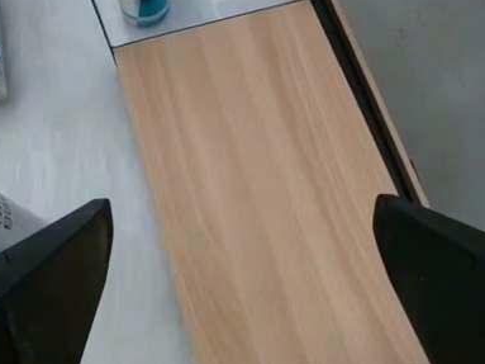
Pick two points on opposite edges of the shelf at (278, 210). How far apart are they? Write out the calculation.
Actual size: about 19.5 cm
Opposite edges: (162, 240), (392, 181)
Size in pixels = sqrt((392 - 162)^2 + (240 - 181)^2) = 237 px
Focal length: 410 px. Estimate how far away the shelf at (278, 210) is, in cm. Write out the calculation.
Distance from the camera = focal length * actual size / size in pixels = 410 * 19.5 / 237 = 33.7 cm
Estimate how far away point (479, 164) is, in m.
1.267
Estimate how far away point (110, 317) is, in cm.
35.3
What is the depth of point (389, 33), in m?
1.416
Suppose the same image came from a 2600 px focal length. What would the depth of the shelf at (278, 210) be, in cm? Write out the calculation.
Distance from the camera = focal length * actual size / size in pixels = 2600 * 19.5 / 237 = 213.9 cm
